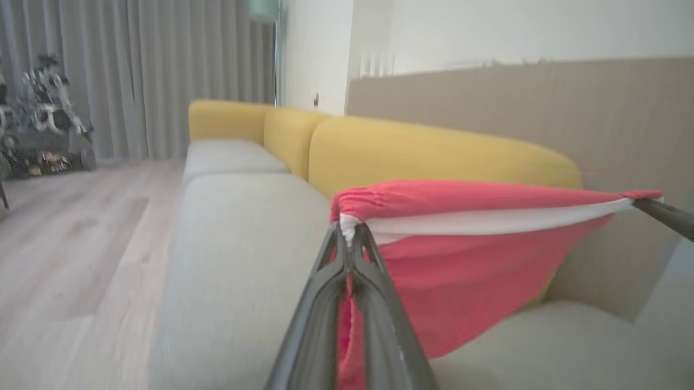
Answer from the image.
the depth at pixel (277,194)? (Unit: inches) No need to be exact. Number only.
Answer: 42
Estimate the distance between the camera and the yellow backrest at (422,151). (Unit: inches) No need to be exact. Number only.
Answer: 28
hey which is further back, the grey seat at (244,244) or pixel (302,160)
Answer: pixel (302,160)
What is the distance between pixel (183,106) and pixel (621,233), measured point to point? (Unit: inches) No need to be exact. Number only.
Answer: 142
